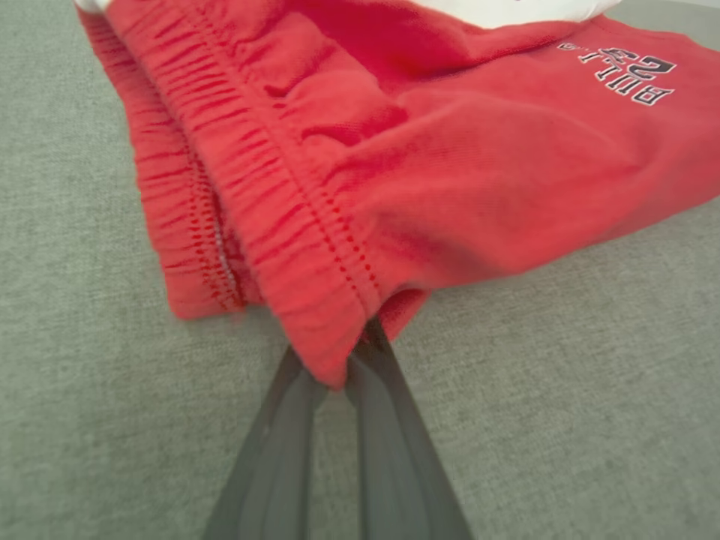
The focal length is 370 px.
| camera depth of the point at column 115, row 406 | 3.2 inches |
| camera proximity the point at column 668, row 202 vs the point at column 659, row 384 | the point at column 659, row 384 |
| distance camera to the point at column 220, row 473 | 3.2 inches |
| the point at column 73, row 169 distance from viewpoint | 4.1 inches |
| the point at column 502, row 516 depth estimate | 3.6 inches |
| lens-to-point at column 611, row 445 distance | 4.1 inches |
